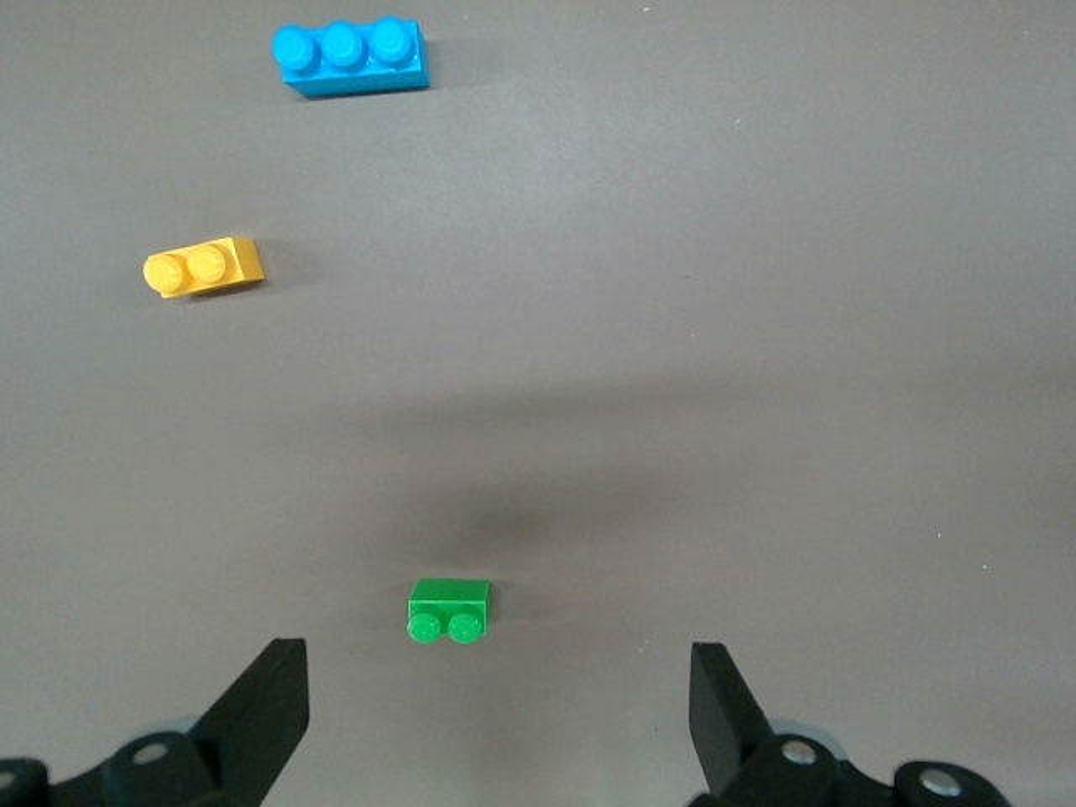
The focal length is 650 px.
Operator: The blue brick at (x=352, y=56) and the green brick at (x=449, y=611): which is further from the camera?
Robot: the green brick
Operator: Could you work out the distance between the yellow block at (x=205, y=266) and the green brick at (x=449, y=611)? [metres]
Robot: approximately 0.32 m
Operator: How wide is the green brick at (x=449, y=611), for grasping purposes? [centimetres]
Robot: approximately 7 cm
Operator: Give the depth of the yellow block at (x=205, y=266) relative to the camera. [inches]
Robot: approximately 18 in
